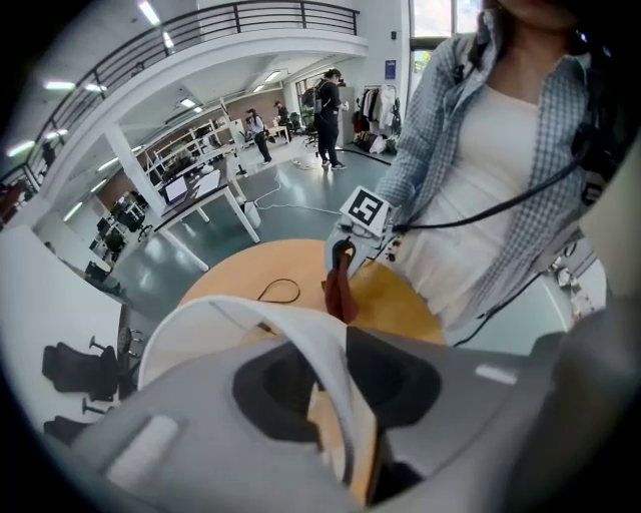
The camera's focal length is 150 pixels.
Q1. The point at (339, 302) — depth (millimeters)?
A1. Around 313mm

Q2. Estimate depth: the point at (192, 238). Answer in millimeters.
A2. Around 1749mm

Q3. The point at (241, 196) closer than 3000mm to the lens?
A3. Yes

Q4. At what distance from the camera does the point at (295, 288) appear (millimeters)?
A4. Around 455mm

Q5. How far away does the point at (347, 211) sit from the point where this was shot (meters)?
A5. Around 0.279m

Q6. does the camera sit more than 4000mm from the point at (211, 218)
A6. No

